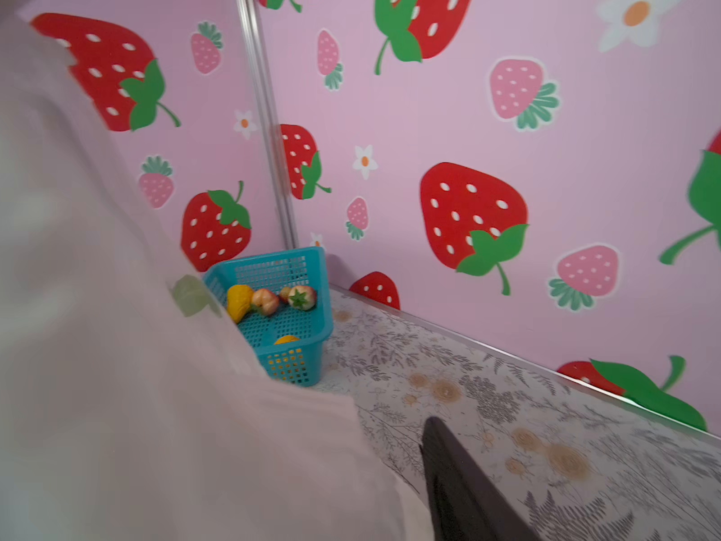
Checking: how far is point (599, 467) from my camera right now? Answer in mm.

350

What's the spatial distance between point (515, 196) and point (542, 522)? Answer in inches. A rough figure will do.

14

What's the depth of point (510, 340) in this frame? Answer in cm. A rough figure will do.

53

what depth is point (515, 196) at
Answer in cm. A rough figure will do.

45

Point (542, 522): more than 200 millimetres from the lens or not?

yes

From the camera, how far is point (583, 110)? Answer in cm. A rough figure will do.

37

